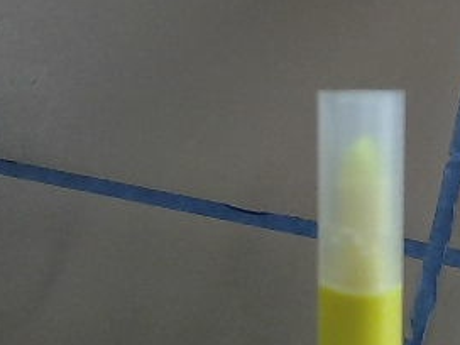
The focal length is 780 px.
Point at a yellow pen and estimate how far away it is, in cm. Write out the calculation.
Pixel: (361, 122)
Endpoints: (319, 327), (402, 327)
Size in the image = 402 − 319 = 83 px
Actual size ≈ 1.3 cm
Distance from the camera = focal length × actual size / size in the image = 780 × 1.3 / 83 = 12.2 cm
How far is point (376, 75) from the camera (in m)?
0.459
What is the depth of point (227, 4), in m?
0.518
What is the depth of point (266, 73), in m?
0.471
